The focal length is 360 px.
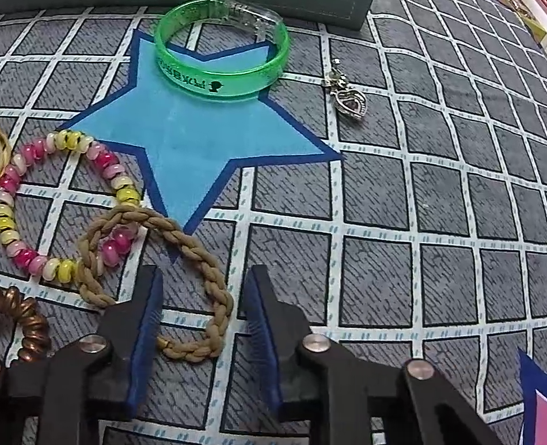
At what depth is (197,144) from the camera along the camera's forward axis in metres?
0.153

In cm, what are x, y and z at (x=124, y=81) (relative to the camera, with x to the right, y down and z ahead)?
(-7.5, -7.3, 16.1)

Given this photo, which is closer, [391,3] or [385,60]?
[385,60]

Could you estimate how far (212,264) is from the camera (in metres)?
0.128

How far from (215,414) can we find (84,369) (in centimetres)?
6.0

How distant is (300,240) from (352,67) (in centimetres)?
11.6

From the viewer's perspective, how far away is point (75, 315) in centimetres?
11.4

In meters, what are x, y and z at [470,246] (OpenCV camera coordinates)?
(0.100, 0.014, 0.159)

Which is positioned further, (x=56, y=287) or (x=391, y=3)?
(x=391, y=3)

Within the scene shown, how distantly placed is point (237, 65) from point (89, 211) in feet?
0.360

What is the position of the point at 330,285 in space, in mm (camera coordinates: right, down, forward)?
(23, 25, 139)

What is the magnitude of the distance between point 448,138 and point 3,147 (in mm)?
239

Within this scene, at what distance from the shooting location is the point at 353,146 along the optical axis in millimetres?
168

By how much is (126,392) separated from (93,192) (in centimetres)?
9.5

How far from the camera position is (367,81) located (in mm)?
190

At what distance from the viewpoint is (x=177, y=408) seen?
10.9 cm

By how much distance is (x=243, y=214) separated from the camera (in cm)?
14.3

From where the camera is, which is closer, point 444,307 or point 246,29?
point 444,307

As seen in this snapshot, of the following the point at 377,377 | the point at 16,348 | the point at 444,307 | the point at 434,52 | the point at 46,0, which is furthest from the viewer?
the point at 434,52

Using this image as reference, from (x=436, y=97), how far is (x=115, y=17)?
211mm

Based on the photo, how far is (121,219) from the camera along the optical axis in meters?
0.120

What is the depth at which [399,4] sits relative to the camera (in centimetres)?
24.0

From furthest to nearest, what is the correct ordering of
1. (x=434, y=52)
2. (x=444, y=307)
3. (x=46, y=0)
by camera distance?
(x=434, y=52), (x=46, y=0), (x=444, y=307)
